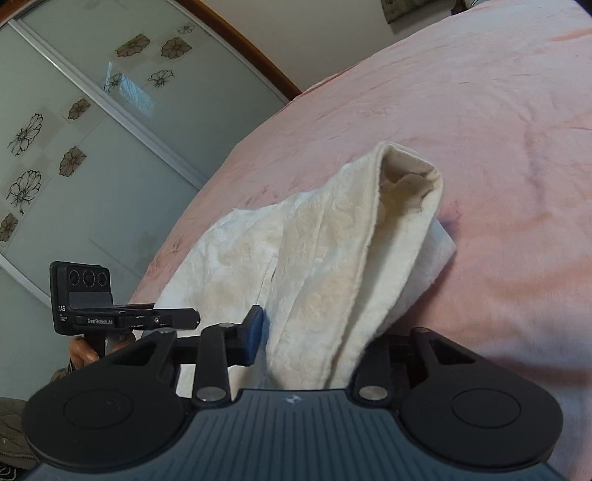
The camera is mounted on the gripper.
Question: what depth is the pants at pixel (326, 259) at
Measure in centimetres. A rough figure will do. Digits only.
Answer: 9

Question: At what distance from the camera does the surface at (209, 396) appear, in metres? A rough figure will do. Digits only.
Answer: 0.06

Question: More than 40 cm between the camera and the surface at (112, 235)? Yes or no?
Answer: yes

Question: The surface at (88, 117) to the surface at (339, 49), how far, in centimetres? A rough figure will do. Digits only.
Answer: 123

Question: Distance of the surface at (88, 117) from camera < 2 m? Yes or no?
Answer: yes

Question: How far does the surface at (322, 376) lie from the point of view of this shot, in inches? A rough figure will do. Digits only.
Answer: 3

